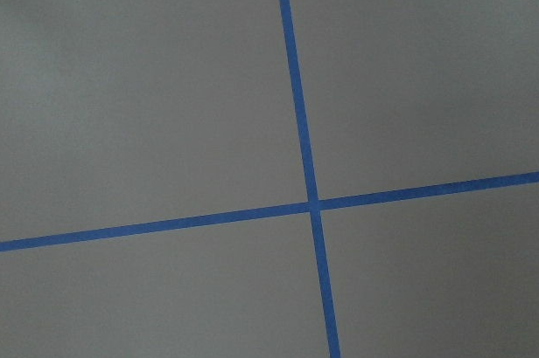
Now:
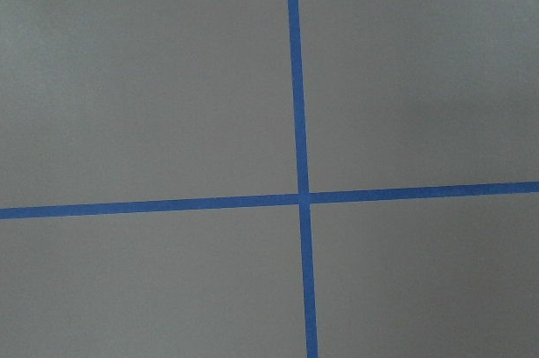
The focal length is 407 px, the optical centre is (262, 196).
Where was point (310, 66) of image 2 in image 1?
[309, 81]
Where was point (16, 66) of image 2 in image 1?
[41, 108]
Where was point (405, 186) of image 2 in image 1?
[411, 186]
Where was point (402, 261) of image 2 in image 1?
[415, 259]
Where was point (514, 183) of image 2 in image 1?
[519, 175]
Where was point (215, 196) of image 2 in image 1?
[230, 211]
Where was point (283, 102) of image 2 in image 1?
[286, 117]
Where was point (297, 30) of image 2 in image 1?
[294, 48]
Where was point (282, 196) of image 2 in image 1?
[292, 206]
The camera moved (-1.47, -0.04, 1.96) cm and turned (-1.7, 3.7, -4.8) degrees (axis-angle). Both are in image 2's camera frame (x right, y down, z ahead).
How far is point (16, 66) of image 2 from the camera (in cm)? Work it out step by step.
In image 1: (41, 108)
Lens distortion: small
Corrected for the turn = (41, 108) rotated by (1.7, -3.7, 4.8) degrees = (13, 71)
Shift in y = 71 - 66 = 5 px, too small to triangulate
Depth by eye ~ 38.7 cm
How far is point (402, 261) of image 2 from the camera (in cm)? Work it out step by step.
In image 1: (415, 259)
Lens distortion: small
Corrected for the turn = (415, 259) rotated by (1.7, -3.7, 4.8) degrees = (380, 257)
Shift in x = 380 - 402 = -22 px
Pixels from centre = 380 - 262 = 118 px
Depth = (focal length * move right - pixels from centre * move ahead) / shift = (407 * (-1.47) - 118 * 1.96) / (-22) = (-598.29 - 231.28) / (-22) = -829.57 / (-22) = 37.7 cm
